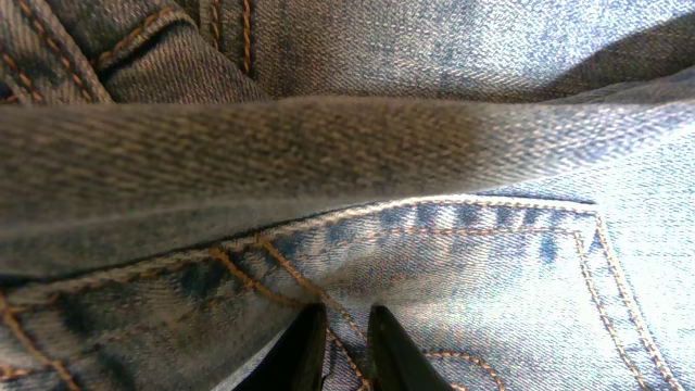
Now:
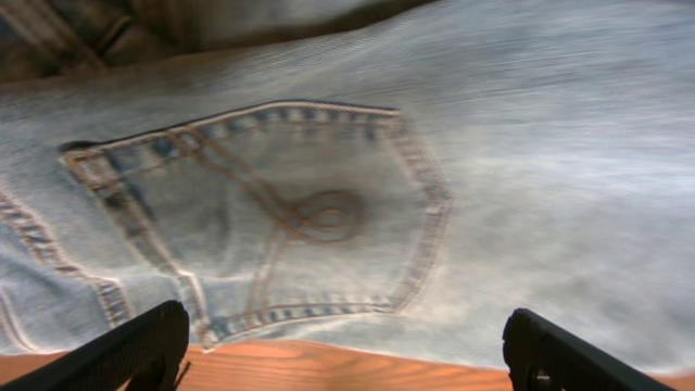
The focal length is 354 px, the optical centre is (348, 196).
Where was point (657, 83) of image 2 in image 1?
out of view
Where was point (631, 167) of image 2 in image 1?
out of view
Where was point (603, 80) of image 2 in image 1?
out of view
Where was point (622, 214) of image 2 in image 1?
out of view
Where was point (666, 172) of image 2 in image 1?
out of view
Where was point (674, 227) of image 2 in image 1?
out of view
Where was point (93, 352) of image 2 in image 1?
on the gripper
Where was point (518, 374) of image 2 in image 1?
on the gripper
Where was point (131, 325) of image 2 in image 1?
on the gripper
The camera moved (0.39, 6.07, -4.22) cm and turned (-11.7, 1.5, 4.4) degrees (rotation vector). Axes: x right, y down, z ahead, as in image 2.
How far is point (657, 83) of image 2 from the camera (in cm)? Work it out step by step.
Same point in image 1: out of view, so can't triangulate
Estimated depth ~ 15.9 cm
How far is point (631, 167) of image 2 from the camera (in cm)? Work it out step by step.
Same point in image 1: out of view, so can't triangulate
Estimated depth ~ 17.9 cm
